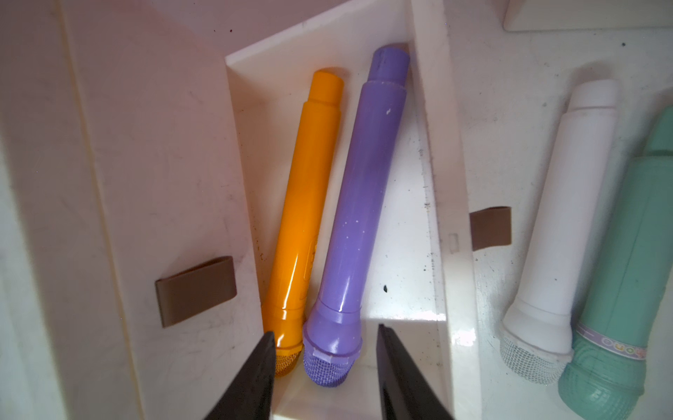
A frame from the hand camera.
(1) From the wrist camera, does the teal plastic toy microphone show up left or right of the gripper?
[1] right [2] left
Solution: [1] right
(2) I need the approach-axis distance from the fingertips to the teal plastic toy microphone.
[1] 0.029 m [2] 0.010 m [3] 0.017 m [4] 0.048 m
Solution: [4] 0.048 m
